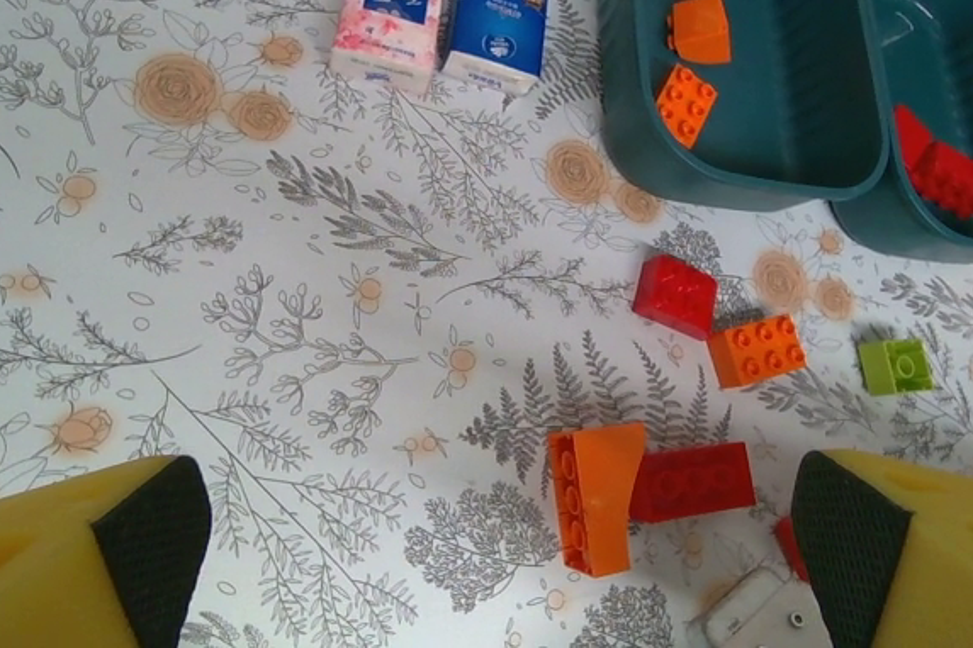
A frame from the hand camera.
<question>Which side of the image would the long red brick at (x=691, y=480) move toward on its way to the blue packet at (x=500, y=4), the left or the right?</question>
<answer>Left</answer>
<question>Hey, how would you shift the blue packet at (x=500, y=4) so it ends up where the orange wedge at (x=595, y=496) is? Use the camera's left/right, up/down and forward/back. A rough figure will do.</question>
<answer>42 millimeters right; 248 millimeters down; 63 millimeters back</answer>
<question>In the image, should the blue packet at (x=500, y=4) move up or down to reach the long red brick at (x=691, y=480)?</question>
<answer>Down</answer>
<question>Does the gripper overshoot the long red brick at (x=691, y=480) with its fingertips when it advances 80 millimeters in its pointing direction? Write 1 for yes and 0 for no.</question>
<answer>0</answer>
